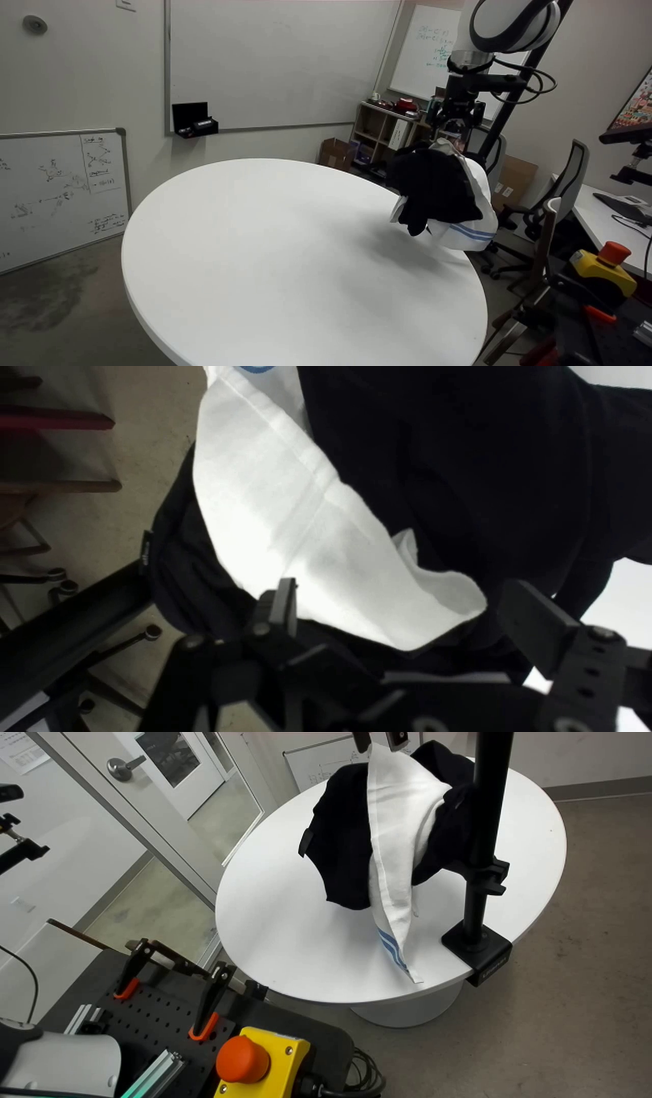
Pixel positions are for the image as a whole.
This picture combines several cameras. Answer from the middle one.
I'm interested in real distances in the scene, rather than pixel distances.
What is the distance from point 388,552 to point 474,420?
67 mm

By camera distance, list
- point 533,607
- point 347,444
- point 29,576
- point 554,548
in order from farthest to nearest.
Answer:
point 29,576
point 347,444
point 554,548
point 533,607

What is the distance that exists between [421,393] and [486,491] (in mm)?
53

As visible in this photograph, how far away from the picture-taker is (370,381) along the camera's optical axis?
0.616 ft

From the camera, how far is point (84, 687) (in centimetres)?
140.3

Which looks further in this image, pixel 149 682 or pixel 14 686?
pixel 149 682

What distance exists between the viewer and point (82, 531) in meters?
1.431

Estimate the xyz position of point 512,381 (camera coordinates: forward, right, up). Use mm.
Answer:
(153, 76, 69)

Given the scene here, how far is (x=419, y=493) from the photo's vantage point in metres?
0.170

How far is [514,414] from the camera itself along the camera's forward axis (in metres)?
0.155

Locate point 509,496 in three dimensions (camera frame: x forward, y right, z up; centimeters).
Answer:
(15.8, 7.7, 2.3)

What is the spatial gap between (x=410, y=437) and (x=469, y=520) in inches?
1.85

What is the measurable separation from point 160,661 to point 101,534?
0.581 metres

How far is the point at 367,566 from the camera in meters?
0.174

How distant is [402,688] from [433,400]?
13.0 cm

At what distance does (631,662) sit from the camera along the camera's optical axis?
11.2 cm

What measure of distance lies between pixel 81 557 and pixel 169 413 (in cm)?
72.5

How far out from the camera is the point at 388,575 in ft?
0.550

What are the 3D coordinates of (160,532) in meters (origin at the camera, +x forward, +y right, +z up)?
(0.219, -0.098, 0.010)

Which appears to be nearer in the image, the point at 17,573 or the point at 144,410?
the point at 144,410

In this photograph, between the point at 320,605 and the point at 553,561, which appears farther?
the point at 320,605

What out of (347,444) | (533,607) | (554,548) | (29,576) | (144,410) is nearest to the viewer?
(533,607)

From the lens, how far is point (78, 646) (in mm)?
175
